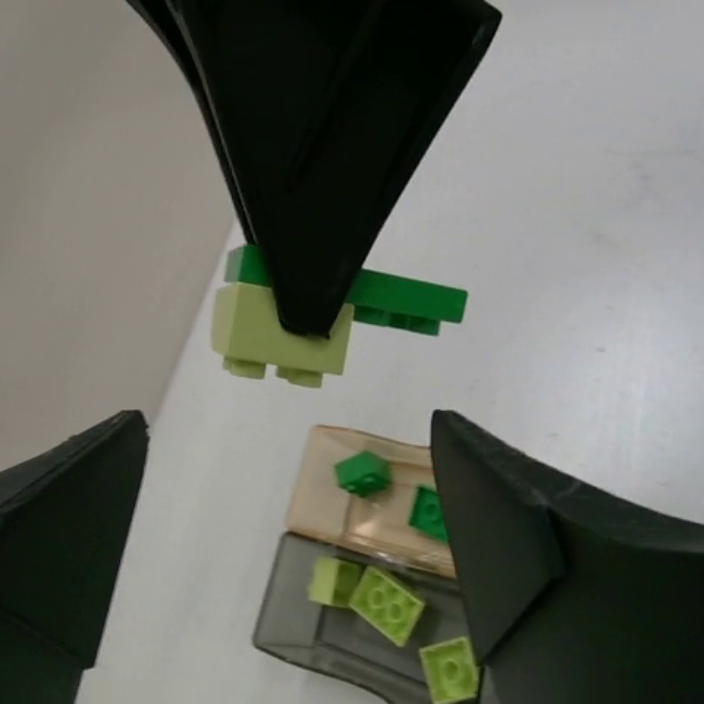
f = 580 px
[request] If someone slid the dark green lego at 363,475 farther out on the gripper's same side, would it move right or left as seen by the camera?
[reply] right
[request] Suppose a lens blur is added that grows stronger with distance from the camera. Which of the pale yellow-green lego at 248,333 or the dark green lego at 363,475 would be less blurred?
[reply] the pale yellow-green lego
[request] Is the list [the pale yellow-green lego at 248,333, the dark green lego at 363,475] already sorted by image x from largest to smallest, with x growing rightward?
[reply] no
